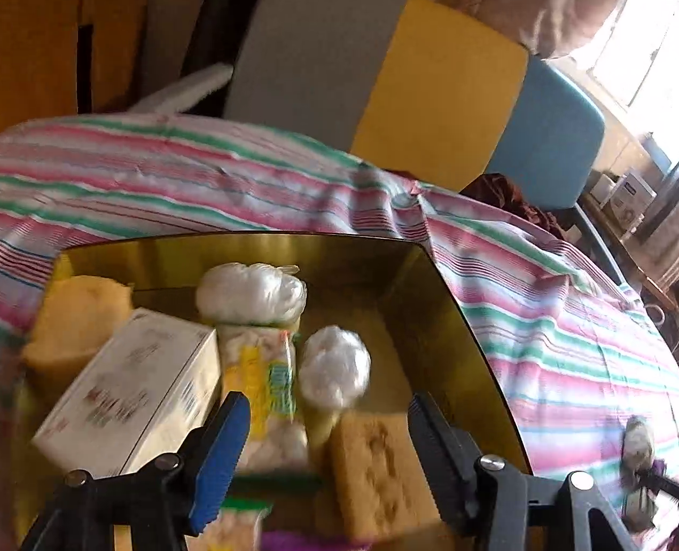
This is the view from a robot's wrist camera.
Pixel (276, 39) lies at roughly 70 centimeters from the camera.
The camera sees pixel (338, 211) at a depth of 34 centimeters.
The extra depth of pixel (139, 152) over pixel (211, 325) is 13 centimeters.
The distance between the lens and pixel (362, 197) is 37 centimeters.
distance from pixel (289, 87) to pixel (139, 152) is roughly 58 centimeters
Measured in 3D, the distance from pixel (276, 39) to pixel (318, 485) is 94 centimeters.
